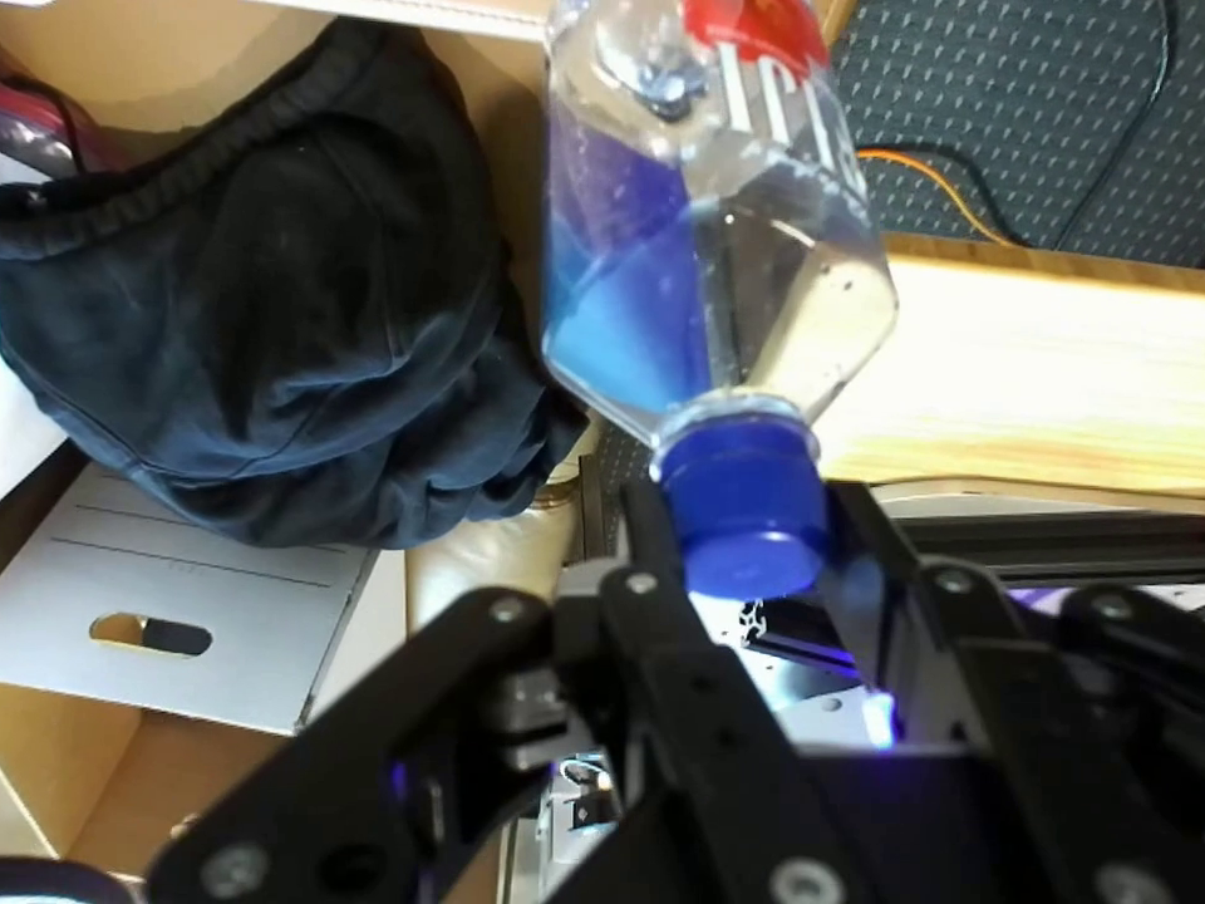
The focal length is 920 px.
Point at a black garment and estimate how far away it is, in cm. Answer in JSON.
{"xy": [276, 301], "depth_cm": 56.0}
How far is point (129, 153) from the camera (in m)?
0.62
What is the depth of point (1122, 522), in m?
0.45
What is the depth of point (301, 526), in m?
0.71
